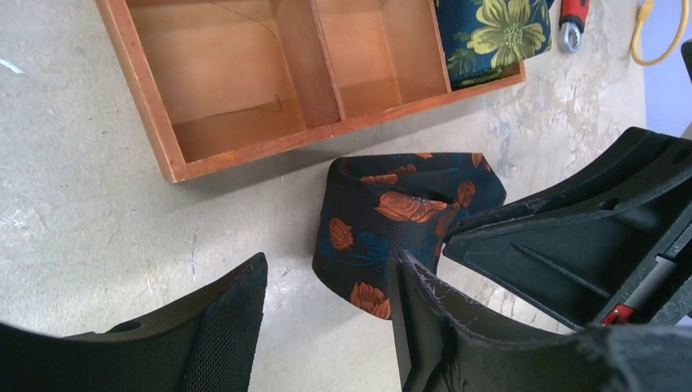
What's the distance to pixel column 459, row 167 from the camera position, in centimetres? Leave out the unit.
29.1

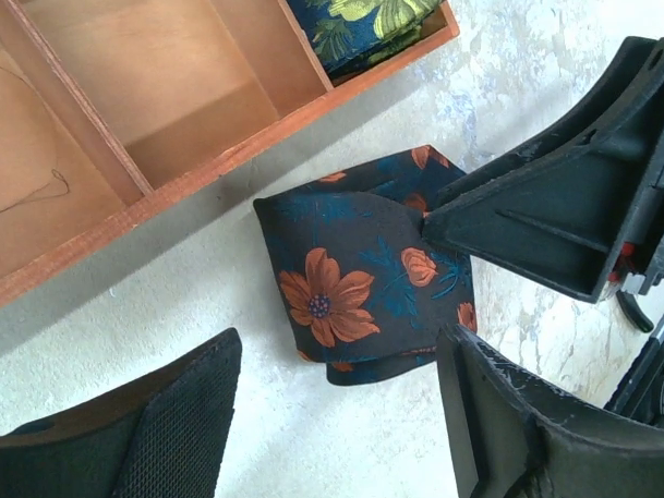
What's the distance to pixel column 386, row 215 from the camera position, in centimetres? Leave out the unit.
20.5

